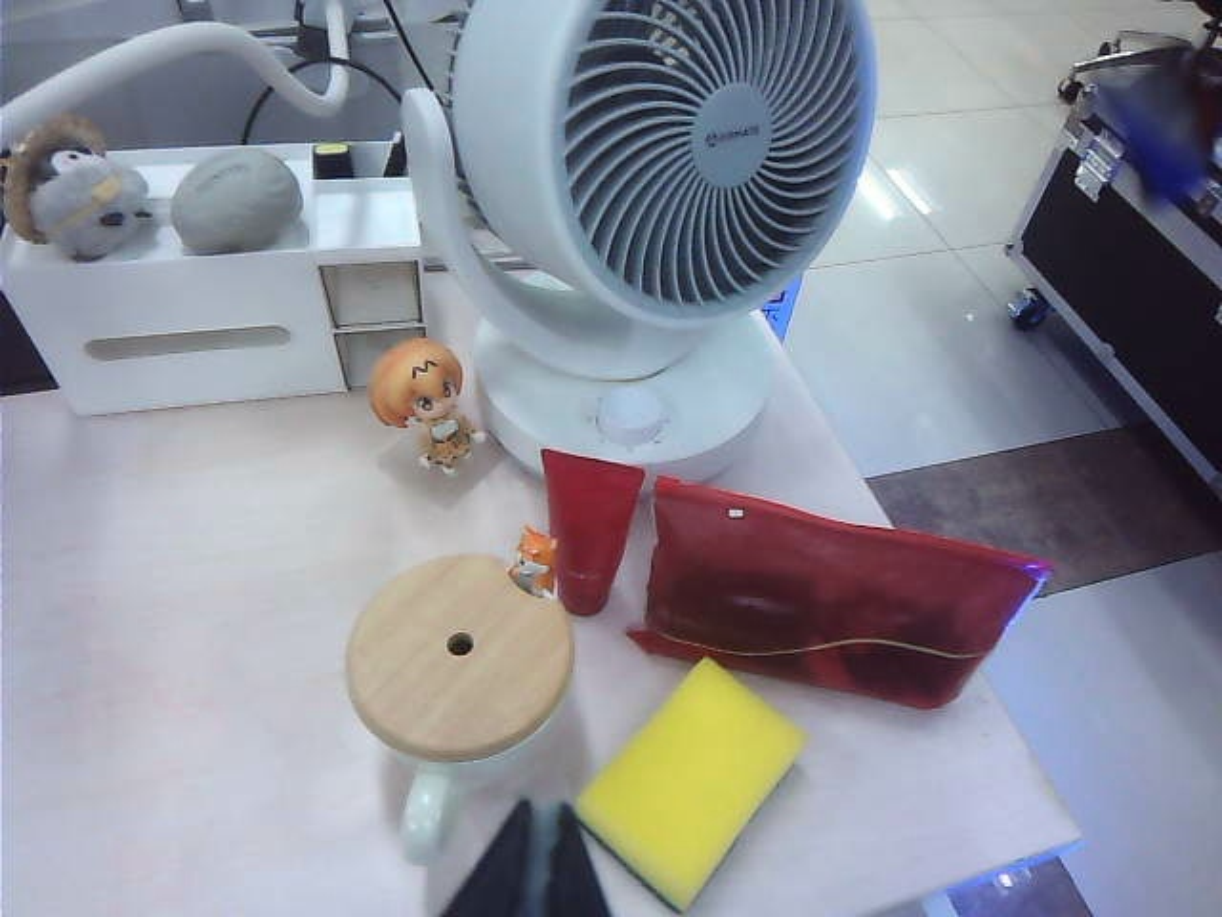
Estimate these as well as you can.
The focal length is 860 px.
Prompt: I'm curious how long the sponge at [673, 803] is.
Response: It measures roughly 10.6 centimeters.

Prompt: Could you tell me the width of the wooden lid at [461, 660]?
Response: Approximately 10.0 centimeters.

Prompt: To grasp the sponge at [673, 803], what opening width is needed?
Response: Looks like 6.7 centimeters.

